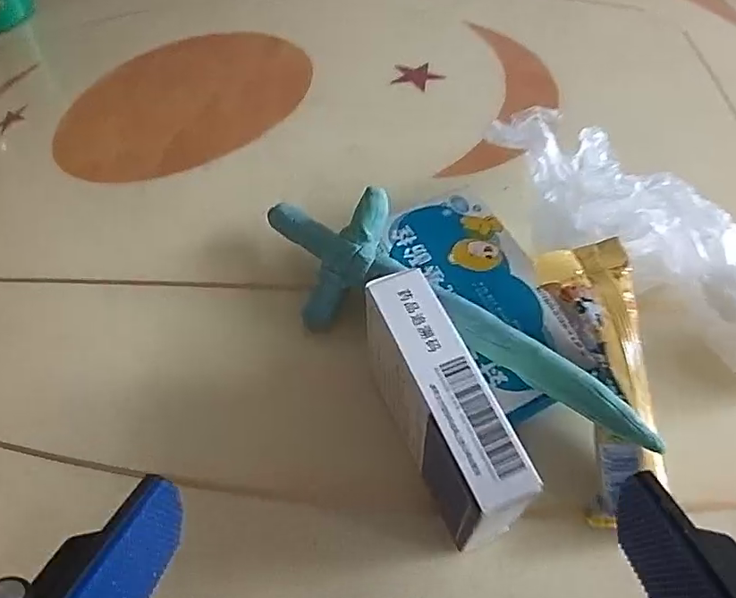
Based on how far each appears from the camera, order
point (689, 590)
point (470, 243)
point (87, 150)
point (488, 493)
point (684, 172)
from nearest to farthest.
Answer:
point (689, 590) → point (488, 493) → point (470, 243) → point (684, 172) → point (87, 150)

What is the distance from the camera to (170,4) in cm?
49.6

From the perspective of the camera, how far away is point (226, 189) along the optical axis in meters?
0.31

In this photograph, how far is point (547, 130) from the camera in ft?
0.72

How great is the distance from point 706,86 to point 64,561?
0.48 metres

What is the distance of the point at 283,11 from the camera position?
1.477ft

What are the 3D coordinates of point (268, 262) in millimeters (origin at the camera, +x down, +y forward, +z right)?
(-19, 275, -50)

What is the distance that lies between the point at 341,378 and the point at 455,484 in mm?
89

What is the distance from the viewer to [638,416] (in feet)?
0.55

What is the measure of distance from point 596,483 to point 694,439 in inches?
2.04

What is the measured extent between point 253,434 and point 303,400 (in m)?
0.03

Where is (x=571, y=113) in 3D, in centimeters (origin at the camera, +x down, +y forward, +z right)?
(-12.4, 33.2, 13.2)

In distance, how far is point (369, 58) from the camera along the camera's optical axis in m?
0.38

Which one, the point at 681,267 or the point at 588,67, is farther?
the point at 588,67

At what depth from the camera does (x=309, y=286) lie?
26.3 cm

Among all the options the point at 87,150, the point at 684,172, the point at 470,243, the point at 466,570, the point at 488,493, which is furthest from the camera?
the point at 87,150

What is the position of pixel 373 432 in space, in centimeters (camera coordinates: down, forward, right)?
(5.4, 21.8, 0.2)

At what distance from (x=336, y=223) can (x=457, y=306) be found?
4.09 inches

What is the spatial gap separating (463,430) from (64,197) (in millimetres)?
308

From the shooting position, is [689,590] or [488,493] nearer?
[689,590]

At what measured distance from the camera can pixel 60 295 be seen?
0.28 meters

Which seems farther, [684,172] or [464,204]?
[684,172]

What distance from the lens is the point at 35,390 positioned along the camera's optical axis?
24.1cm
